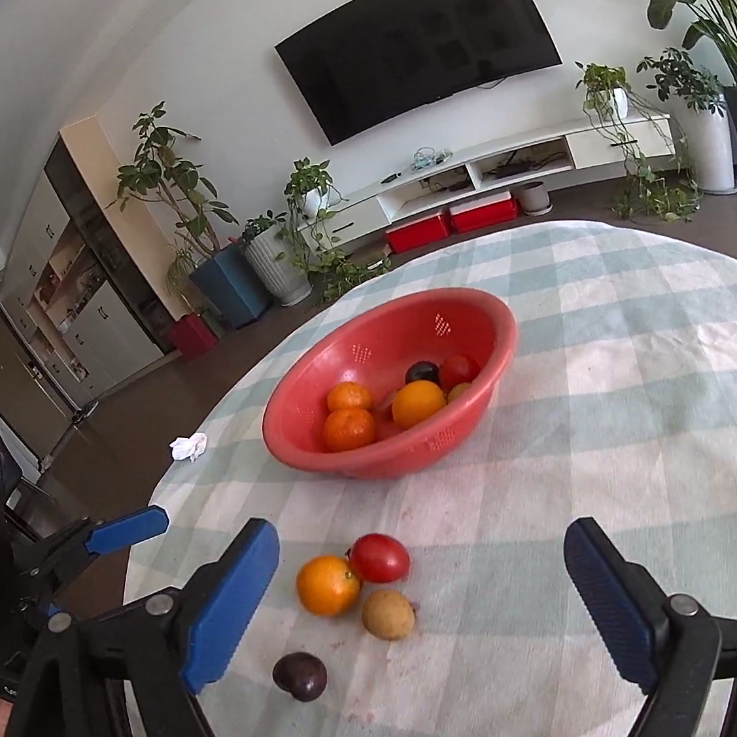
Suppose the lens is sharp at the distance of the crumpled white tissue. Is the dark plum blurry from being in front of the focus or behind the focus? In front of the focus
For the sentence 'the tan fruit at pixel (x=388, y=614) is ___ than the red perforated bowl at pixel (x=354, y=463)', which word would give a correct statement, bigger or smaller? Smaller
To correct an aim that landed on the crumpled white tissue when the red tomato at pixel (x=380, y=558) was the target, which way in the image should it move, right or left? Right
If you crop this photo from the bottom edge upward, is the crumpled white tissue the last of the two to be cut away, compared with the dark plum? Yes
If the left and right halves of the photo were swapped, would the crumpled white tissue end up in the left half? No
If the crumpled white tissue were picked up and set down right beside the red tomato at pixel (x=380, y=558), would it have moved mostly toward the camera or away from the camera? Toward the camera
